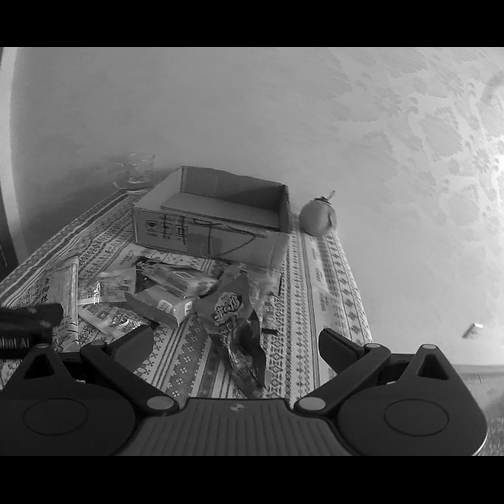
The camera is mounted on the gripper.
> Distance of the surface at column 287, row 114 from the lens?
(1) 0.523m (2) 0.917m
(1)
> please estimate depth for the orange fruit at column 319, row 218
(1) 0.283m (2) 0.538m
(2)
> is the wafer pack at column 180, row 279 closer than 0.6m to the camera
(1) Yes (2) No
(1)
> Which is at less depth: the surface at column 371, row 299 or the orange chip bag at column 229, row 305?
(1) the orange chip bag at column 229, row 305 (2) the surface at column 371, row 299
(1)
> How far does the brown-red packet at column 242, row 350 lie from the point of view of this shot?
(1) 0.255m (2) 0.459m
(1)
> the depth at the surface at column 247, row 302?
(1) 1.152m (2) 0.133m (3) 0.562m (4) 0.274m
(4)
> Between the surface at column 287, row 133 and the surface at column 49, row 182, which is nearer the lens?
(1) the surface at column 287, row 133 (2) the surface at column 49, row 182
(1)
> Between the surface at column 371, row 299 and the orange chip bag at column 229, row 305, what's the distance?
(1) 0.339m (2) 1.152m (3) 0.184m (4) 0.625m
(4)
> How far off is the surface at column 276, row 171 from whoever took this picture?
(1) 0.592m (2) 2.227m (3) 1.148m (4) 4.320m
(1)
